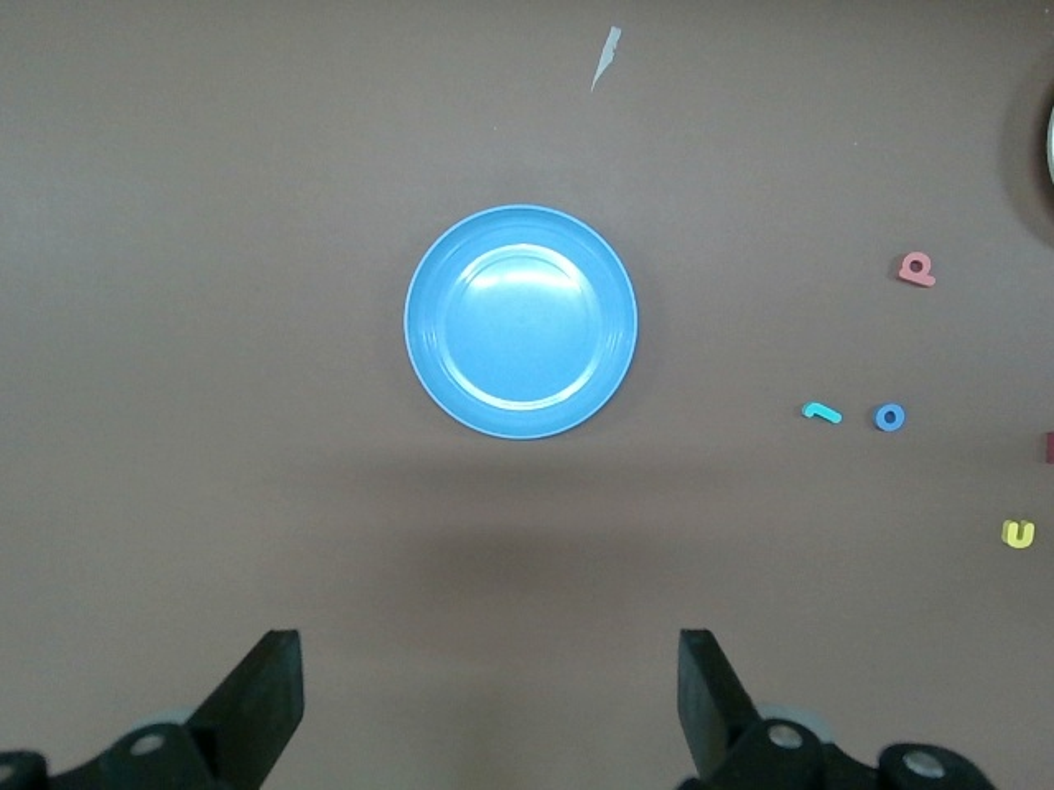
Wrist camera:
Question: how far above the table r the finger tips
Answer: The tips are 41.2 centimeters up.

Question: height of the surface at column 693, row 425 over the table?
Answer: Its height is 0.0 centimeters.

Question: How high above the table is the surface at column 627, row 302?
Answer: Its height is 1.7 centimeters.

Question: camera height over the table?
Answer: It's 56.7 centimeters up.

